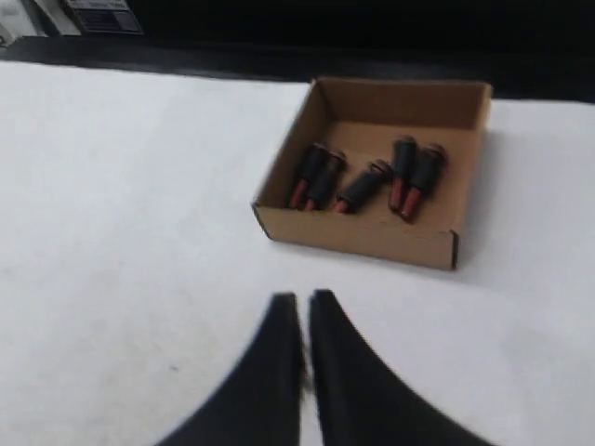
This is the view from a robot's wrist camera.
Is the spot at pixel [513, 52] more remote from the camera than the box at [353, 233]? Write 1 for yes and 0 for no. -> 1
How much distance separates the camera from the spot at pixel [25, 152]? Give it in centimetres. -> Close to 56.6 cm.
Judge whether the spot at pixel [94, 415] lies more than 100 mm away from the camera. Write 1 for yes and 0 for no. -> 1
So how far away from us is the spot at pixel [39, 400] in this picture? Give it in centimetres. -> Depth: 34.1 cm.
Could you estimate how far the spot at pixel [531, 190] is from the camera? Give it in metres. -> Depth: 0.380 m.
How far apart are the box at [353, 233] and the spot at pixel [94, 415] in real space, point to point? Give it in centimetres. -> 22.8 cm or so.
